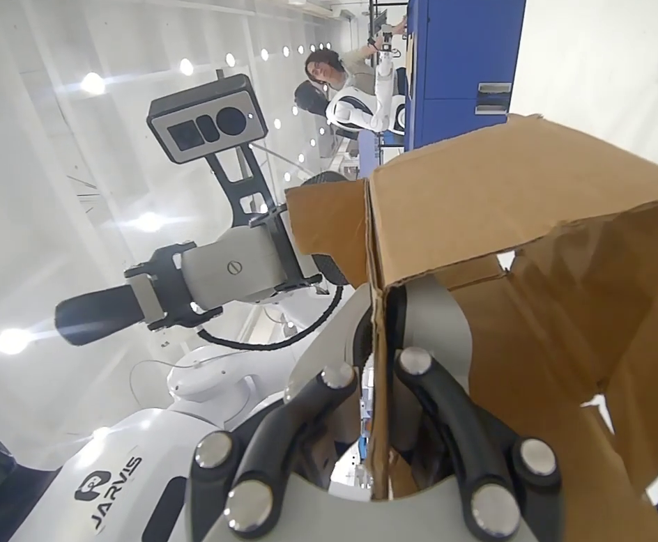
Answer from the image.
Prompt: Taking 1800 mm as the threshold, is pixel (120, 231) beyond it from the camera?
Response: yep

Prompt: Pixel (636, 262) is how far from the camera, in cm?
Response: 10.2

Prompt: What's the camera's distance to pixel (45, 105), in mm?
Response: 3239

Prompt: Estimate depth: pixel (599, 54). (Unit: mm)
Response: 297

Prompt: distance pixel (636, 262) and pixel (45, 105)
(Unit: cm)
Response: 447.6

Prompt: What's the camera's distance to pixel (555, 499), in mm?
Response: 56

